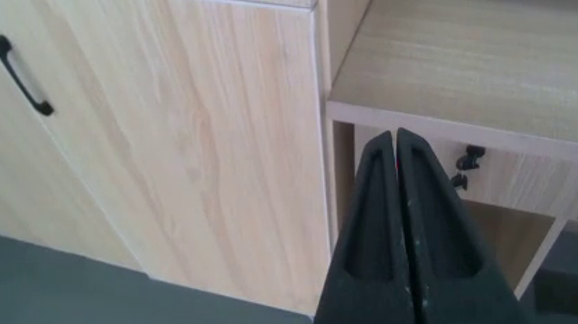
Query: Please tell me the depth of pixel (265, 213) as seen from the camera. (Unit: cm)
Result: 69
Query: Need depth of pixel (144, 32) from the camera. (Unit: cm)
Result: 49
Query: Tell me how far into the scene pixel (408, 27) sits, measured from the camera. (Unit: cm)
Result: 57
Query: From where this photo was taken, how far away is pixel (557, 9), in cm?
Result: 57
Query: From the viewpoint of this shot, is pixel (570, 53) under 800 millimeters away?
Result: yes
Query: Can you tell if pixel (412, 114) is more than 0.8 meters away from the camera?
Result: no
